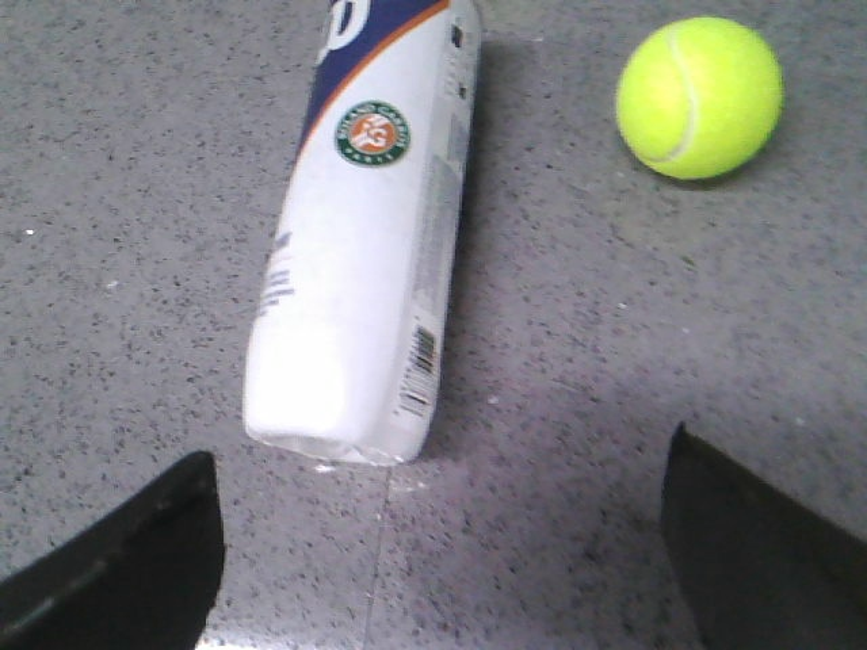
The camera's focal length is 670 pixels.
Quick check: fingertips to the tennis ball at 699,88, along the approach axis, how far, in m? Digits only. 0.179
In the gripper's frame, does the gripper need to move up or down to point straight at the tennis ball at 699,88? up
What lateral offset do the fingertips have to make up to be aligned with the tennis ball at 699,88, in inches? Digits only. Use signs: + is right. +4.0
